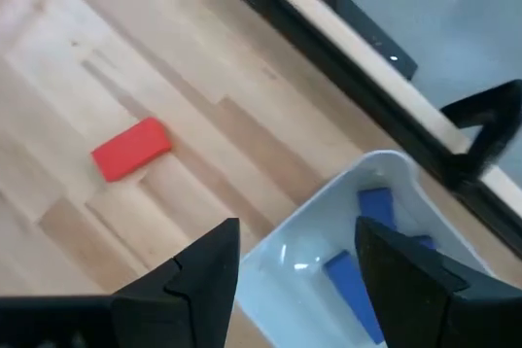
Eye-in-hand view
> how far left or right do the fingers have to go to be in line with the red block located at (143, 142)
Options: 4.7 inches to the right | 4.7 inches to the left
4.7 inches to the left
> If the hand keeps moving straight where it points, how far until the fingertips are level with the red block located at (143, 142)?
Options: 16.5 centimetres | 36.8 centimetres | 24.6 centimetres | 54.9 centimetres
16.5 centimetres
